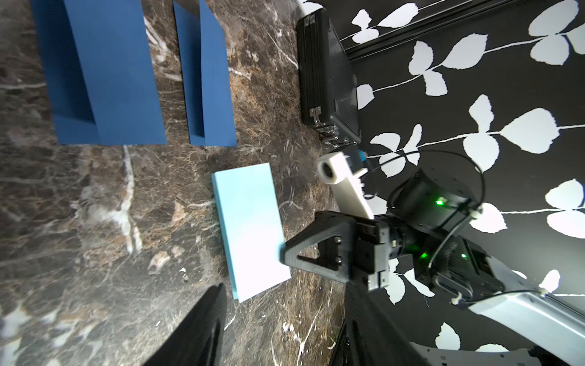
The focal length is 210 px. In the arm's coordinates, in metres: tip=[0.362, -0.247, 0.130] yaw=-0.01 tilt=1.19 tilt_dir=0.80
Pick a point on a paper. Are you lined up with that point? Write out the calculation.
Paper: pixel (249, 227)
Going straight down, the gripper lands at: (154, 273)
Gap right in the picture ≈ 0.058 m
Gap up in the picture ≈ 0.033 m
Picture right, in the arm's axes = (cos(yaw), sin(yaw)) = (cos(-0.01), sin(-0.01)) = (1.000, -0.010)
Picture up, in the arm's axes = (-sin(yaw), cos(yaw)) = (0.010, 1.000)
Move = gap right × picture right + gap up × picture up = 0.058 × (1.000, -0.010) + 0.033 × (0.010, 1.000) = (0.058, 0.032) m
Target = tip + move = (0.362, -0.247) + (0.058, 0.032) = (0.420, -0.215) m
Distance to move = √(0.058² + 0.032²) = 0.066 m
Lined up (within 0.02 m)? 0.066 ≥ 0.02, so no
